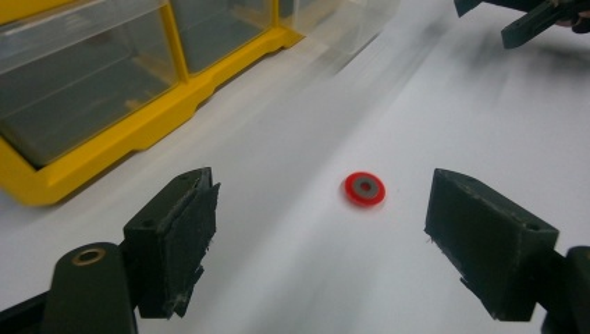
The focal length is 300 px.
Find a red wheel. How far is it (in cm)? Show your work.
Location: (363, 185)
Endpoints: (345, 189), (384, 189)
Apparent size = 384 - 345 = 39 px
Actual size ~ 2.8 cm
Depth = focal length * actual size / apparent size = 300 * 2.8 / 39 = 21.5 cm
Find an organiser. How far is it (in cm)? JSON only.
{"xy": [86, 64], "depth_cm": 18.0}
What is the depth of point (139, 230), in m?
0.063
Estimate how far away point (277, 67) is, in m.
0.312
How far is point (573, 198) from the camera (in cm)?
22.6
